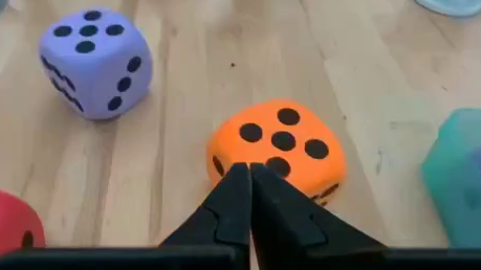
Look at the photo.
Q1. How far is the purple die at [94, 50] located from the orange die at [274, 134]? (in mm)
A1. 167mm

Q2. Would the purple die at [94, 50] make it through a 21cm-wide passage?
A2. yes

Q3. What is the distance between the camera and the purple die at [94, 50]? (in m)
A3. 0.289m

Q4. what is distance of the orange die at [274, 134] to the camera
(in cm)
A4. 23.8cm

